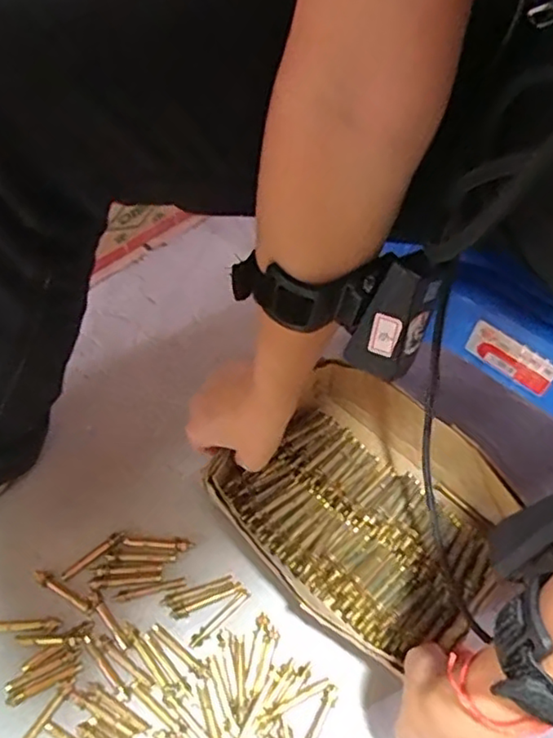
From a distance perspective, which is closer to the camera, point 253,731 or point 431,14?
point 431,14

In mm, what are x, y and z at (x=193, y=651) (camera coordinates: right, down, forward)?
(-64, 218, 474)

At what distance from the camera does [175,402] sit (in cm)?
58.7

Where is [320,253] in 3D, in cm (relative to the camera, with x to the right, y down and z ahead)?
(2.1, -5.4, 29.5)

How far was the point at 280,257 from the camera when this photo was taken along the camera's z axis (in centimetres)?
30.6

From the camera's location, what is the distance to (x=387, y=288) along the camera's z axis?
303mm

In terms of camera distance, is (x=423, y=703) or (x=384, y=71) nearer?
(x=384, y=71)

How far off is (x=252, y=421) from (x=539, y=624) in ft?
0.742

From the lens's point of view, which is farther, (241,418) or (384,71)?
(241,418)

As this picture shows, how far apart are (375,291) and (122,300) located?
0.397 m

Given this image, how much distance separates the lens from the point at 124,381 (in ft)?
1.951

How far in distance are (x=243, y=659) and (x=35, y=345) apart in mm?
278

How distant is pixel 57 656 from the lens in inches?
18.57

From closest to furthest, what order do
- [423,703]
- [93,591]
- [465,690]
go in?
[465,690] < [423,703] < [93,591]

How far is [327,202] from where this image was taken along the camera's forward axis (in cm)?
27.4

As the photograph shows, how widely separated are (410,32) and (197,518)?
406mm

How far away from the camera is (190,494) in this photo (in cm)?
53.4

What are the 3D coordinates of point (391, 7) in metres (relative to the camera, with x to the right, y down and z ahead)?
(0.039, -0.121, 0.213)

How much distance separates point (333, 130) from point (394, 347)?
0.114 meters

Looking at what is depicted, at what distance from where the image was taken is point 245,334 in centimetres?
60.1

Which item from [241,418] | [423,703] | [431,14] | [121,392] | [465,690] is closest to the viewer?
[431,14]

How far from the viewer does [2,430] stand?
446 millimetres

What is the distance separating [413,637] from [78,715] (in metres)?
0.253
